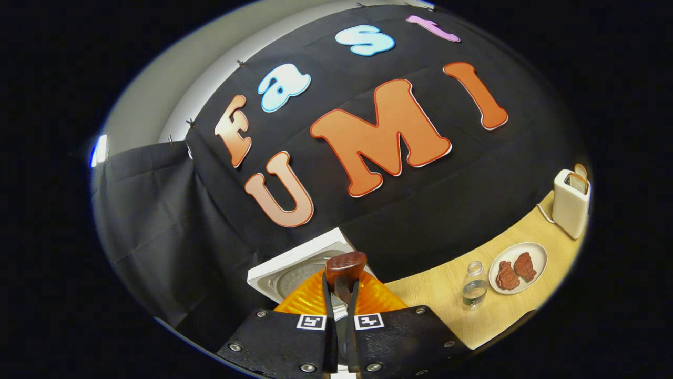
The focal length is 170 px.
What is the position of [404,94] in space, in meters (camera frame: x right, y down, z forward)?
(0.197, -0.332, 0.393)

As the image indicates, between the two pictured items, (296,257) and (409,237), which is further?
(409,237)

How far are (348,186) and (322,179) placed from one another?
0.092 m

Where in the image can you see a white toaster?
[571, 202]

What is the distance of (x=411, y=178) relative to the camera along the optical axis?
46.8 cm

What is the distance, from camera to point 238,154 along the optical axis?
2.090 feet

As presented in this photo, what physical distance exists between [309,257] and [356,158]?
352 millimetres

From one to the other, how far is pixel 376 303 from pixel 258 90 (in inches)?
31.41

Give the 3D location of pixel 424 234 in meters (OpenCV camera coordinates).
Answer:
(0.296, 0.161, 0.507)

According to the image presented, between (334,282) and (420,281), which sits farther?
(420,281)

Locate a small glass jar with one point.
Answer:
(475, 286)

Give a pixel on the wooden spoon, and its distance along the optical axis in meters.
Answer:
(345, 263), 0.100 meters

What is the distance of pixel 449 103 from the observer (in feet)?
1.196

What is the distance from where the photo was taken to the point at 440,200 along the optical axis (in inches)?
18.24

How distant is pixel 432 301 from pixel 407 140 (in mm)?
545

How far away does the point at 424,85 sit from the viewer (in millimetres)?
368

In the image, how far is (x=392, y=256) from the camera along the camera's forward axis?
56.3cm

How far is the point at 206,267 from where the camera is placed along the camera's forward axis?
528 millimetres

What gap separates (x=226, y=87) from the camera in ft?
1.856

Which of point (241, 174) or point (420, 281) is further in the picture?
point (241, 174)
